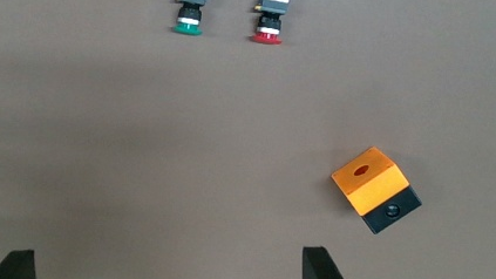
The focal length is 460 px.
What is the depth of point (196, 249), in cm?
65.6
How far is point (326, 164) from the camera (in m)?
0.63
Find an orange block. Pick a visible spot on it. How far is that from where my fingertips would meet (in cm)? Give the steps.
Where the fingertips would meet: at (169, 256), depth: about 16.4 cm
Orange block: at (369, 179), depth: about 55.8 cm
Forward = object depth - fingertip depth = 55.8 - 16.4 = 39.4 cm
Right of the fingertips: about 22.0 cm
Down from the fingertips: about 5.0 cm
Total distance = sqrt(forward^2 + right^2 + down^2) = sqrt(39.4^2 + 22.0^2 + 5.0^2) = 45.4 cm
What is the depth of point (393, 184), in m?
0.55
